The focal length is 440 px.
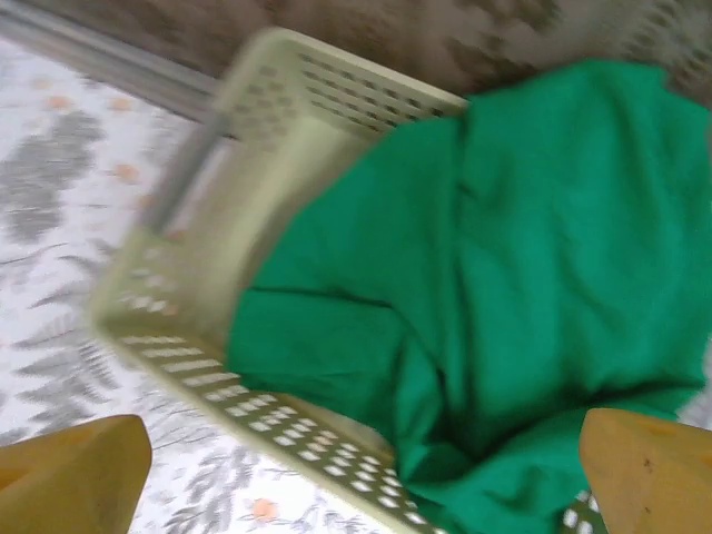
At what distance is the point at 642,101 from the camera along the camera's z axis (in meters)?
0.174

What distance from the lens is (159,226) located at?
0.807 ft

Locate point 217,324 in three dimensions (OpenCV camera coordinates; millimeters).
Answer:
(-99, 40, 302)

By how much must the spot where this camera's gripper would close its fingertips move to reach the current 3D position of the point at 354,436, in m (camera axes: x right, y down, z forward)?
(-0.004, 0.073, 0.184)

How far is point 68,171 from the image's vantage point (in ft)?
1.143

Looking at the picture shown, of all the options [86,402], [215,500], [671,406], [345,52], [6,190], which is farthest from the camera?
[6,190]

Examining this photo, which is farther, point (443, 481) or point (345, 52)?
point (345, 52)

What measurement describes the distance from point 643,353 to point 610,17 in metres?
0.141

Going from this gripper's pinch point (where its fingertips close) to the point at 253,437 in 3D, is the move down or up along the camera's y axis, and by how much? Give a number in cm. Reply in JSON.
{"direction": "down", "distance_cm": 4.7}

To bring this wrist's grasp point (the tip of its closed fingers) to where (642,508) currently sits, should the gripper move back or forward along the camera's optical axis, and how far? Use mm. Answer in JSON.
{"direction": "back", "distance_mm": 18}

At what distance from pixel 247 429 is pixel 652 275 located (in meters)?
0.194

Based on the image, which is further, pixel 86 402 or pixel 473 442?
pixel 86 402

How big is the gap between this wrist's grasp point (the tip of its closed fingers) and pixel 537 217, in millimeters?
131

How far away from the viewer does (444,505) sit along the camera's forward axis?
0.626 feet

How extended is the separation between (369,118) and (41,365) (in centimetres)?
29.7

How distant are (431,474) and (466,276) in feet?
0.315

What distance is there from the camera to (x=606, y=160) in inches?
7.06

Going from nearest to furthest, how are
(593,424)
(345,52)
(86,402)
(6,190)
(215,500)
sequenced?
(593,424) < (345,52) < (215,500) < (86,402) < (6,190)

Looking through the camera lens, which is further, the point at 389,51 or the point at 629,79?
the point at 389,51

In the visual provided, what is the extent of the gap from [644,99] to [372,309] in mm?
157

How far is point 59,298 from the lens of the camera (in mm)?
326

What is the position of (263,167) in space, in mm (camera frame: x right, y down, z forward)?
(-69, -71, 312)

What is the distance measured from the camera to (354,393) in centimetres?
26.3

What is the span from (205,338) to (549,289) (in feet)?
0.729

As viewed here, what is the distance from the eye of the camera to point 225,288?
308mm

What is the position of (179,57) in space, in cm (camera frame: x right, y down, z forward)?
(-16.4, -19.1, 39.3)

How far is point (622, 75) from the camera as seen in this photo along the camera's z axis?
0.176 meters
